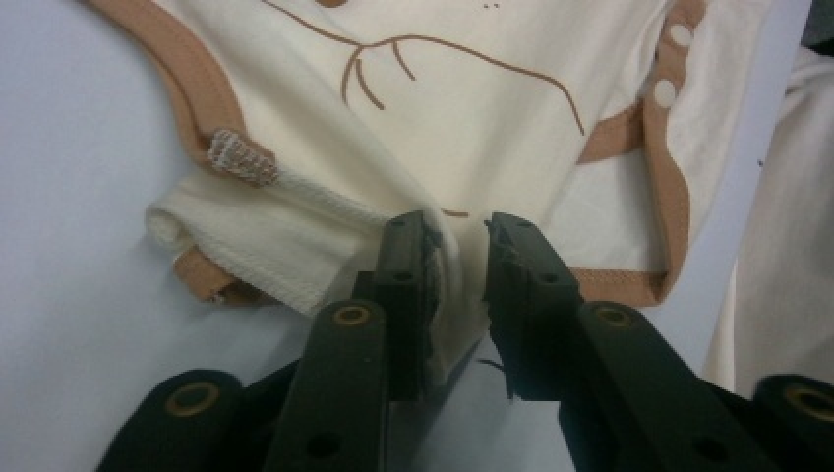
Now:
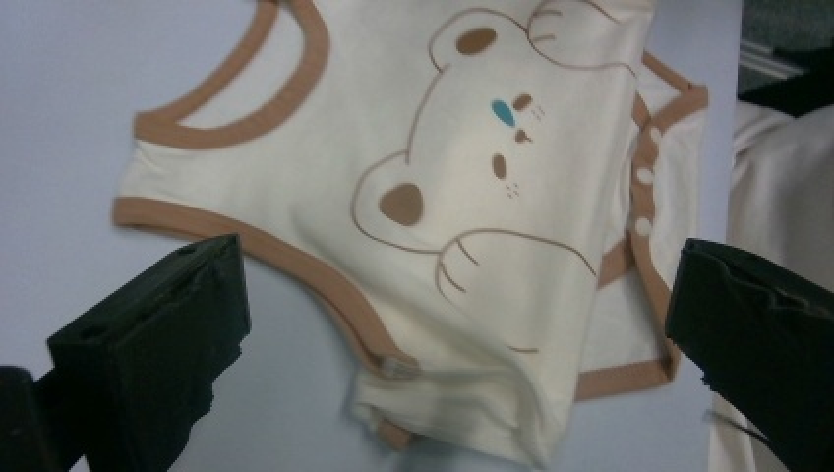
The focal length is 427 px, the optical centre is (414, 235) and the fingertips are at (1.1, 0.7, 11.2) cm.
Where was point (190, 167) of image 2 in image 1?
out of view
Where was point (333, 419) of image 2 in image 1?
[128, 249]
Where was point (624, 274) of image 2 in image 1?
[623, 153]
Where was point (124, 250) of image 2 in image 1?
out of view
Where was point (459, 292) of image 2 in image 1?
[372, 105]
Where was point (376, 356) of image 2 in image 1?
[208, 137]
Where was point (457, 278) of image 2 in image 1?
[375, 87]
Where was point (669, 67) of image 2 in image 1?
out of view
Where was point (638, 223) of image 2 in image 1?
[659, 86]
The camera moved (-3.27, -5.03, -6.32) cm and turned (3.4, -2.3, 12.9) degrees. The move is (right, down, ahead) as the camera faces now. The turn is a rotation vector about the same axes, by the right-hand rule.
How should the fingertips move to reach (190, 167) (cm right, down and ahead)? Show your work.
Same point in image 1: out of view, so can't triangulate
Estimated depth ≈ 20.3 cm
Right of the camera ≈ -10.8 cm
Down from the camera ≈ -3.3 cm
Offset = (right, down, depth) - fingertips = (-10.8, -3.3, 20.3) - (1.1, 0.7, 11.2) = (-11.9, -4.0, 9.1) cm
If I closed now, would that point be between the fingertips? no
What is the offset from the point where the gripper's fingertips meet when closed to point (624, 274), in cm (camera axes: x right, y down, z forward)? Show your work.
Same point in image 1: (623, 153)
Lens distortion: small
Without the rotation = (623, 153) rotated by (-3.4, 2.3, -12.9) degrees = (621, 131)
Disparity in y = 131 - 274 = -143 px
Pixels from centre = 131 - 235 = -104 px
Depth = (focal length * move down - pixels from centre * move ahead) / disparity = (427 * (-5.03) - (-104) * (-6.32)) / (-143) = (-2147.81 - 657.28) / (-143) = -2805.09 / (-143) = 19.6 cm
Right of the camera = (x - centre x) * depth / focal length = (624 - 414) * 19.6 / 427 = 9.6 cm
Down from the camera = (y - centre y) * depth / focal length = (274 - 235) * 19.6 / 427 = 1.8 cm
Offset = (right, down, depth) - fingertips = (9.6, 1.8, 19.6) - (1.1, 0.7, 11.2) = (8.5, 1.1, 8.4) cm
If I closed now, would that point be between the fingertips? no
